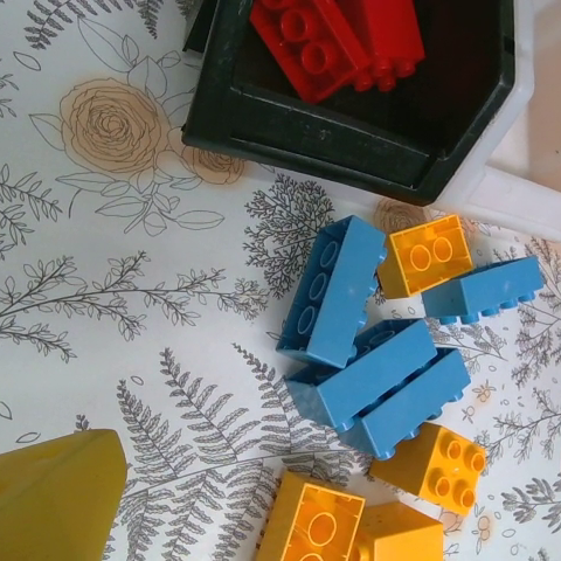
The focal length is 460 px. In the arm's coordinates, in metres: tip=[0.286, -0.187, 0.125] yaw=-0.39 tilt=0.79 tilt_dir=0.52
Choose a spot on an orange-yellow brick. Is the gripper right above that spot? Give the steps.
Orange-yellow brick: pixel (313, 520)
Spot straight below the gripper: (200, 400)
Gap right in the picture ≈ 0.042 m
Gap up in the picture ≈ -0.049 m
Picture right, in the arm's axes = (cos(yaw), sin(yaw)) = (cos(-0.39), sin(-0.39)) = (0.925, -0.380)
Picture up, in the arm's axes = (-sin(yaw), cos(yaw)) = (0.380, 0.925)
Move = gap right · picture right + gap up · picture up = 0.042 · (0.925, -0.380) + (-0.049) · (0.380, 0.925) = (0.020, -0.061) m
Target = tip + move = (0.286, -0.187) + (0.020, -0.061) = (0.306, -0.248) m
Distance to move = √(0.020² + (-0.061)²) = 0.064 m
Lined up (within 0.02 m)? 0.064 ≥ 0.02, so no
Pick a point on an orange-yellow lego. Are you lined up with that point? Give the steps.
Orange-yellow lego: pixel (438, 466)
Spot straight below the gripper: (200, 400)
Gap right in the picture ≈ 0.094 m
Gap up in the picture ≈ -0.032 m
Picture right, in the arm's axes = (cos(yaw), sin(yaw)) = (cos(-0.39), sin(-0.39)) = (0.925, -0.380)
Picture up, in the arm's axes = (-sin(yaw), cos(yaw)) = (0.380, 0.925)
Move = gap right · picture right + gap up · picture up = 0.094 · (0.925, -0.380) + (-0.032) · (0.380, 0.925) = (0.075, -0.065) m
Target = tip + move = (0.286, -0.187) + (0.075, -0.065) = (0.361, -0.252) m
Distance to move = √(0.075² + (-0.065)²) = 0.099 m
Lined up (within 0.02 m)? 0.099 ≥ 0.02, so no
